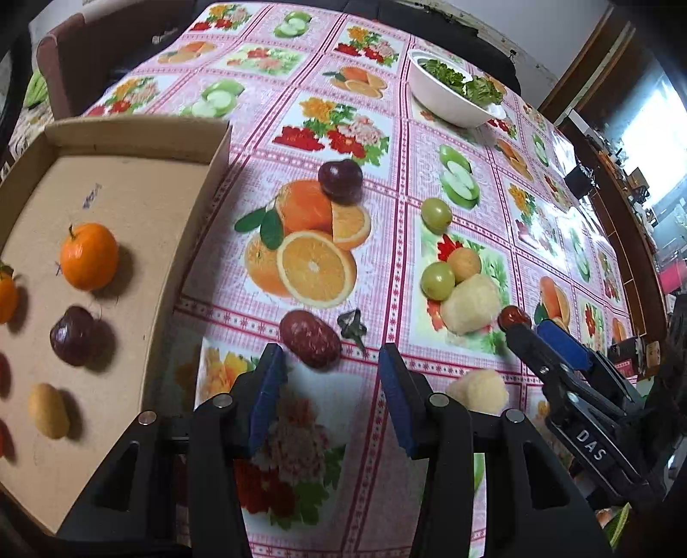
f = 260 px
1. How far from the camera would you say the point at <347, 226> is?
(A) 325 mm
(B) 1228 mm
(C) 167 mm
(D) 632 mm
C
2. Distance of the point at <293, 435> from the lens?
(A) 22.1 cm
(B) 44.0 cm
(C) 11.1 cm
C
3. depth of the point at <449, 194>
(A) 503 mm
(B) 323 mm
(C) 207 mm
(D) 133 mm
C
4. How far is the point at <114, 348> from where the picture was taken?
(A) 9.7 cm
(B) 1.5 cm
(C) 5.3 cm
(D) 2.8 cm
A
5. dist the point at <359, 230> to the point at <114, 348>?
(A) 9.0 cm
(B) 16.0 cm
B
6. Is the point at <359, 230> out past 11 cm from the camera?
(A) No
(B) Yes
B
